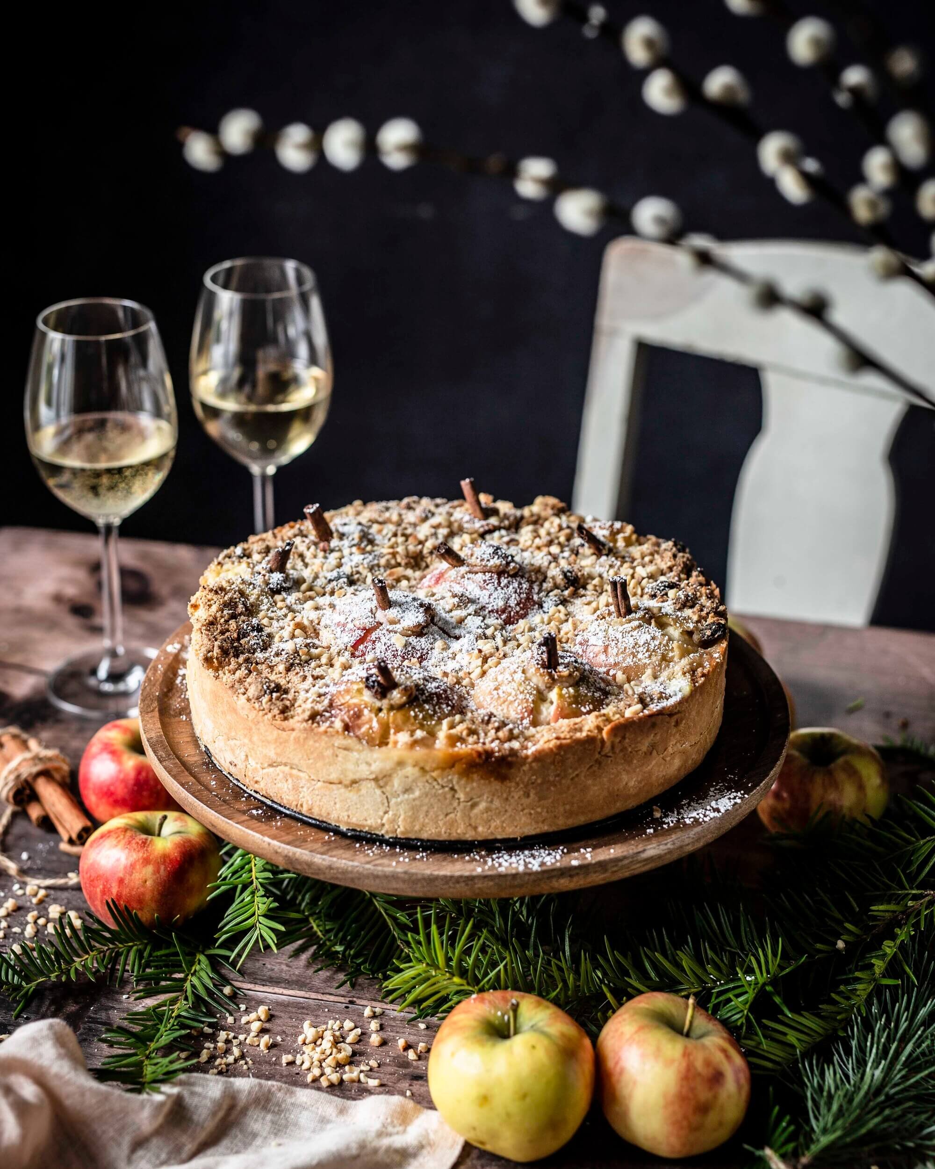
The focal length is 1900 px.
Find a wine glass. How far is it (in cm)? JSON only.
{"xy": [102, 462], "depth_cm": 107.9}
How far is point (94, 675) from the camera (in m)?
1.160
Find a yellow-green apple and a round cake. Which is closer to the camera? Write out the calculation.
Yellow-green apple: pixel (671, 1077), depth ≈ 80.3 cm
Round cake: pixel (458, 667), depth ≈ 90.3 cm
Depths: 80.3 < 90.3
Closer: yellow-green apple
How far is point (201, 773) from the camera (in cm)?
91.3
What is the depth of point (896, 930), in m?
0.901
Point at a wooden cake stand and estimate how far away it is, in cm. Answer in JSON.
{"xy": [480, 862], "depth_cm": 84.7}
